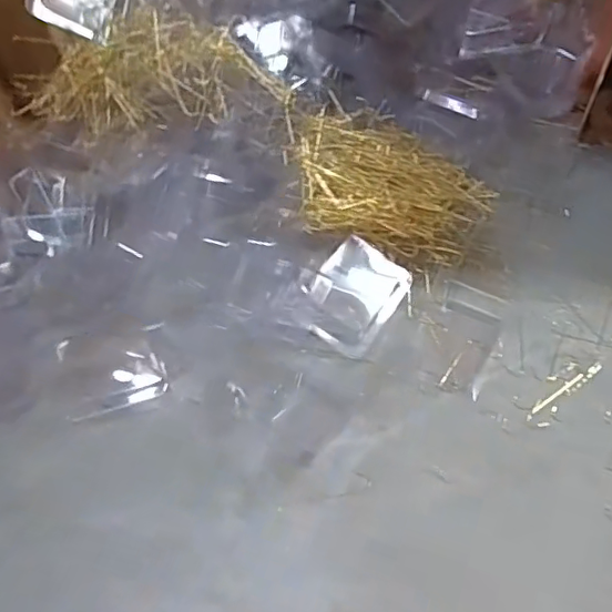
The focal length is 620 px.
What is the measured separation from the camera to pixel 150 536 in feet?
1.372

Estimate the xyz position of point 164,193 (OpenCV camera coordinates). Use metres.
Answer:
(-0.118, -0.096, 0.553)

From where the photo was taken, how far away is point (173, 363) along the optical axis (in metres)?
0.500

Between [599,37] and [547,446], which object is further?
[599,37]

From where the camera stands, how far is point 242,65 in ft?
1.686

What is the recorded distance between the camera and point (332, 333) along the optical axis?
0.477 metres

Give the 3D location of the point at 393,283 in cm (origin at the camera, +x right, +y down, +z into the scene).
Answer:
(7.2, -1.7, 49.3)

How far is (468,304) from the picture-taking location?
0.487 m

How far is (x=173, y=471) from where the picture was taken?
1.475ft

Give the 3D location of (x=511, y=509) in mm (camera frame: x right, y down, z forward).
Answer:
(134, 132, 384)

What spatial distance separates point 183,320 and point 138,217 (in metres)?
0.104

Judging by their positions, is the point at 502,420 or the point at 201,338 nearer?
the point at 502,420

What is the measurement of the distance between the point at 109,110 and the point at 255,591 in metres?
0.384

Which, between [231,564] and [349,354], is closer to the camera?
[231,564]

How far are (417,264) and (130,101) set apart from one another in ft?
0.878

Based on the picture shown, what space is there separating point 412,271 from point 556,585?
25.4cm

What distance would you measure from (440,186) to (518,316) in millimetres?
121

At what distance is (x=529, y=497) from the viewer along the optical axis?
15.23 inches

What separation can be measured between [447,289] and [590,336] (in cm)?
11.6

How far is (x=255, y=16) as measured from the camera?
0.604 metres

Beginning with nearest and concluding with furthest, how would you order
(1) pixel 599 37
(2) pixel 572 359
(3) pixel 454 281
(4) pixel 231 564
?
(4) pixel 231 564, (2) pixel 572 359, (3) pixel 454 281, (1) pixel 599 37

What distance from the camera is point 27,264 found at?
53.3 centimetres

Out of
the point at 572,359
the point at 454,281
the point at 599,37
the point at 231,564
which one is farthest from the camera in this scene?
the point at 599,37
